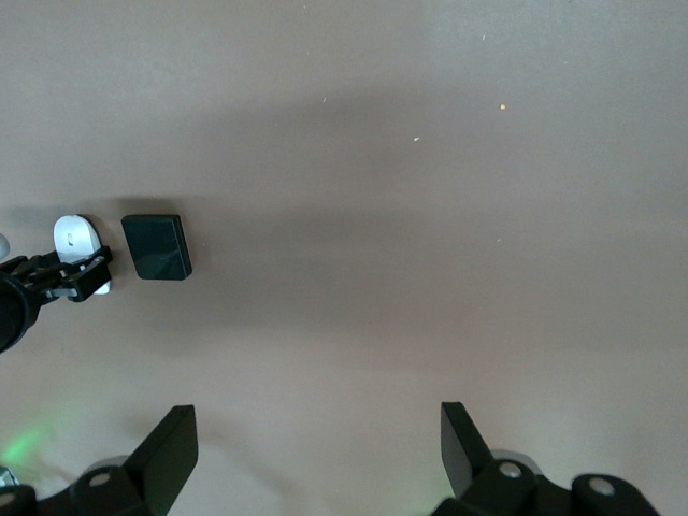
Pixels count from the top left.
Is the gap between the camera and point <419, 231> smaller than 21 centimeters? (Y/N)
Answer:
N.
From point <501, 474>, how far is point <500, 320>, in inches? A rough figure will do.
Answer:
16 inches.
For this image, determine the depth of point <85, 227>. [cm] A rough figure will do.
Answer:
52 centimeters.
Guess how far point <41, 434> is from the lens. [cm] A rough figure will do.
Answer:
76 centimeters.
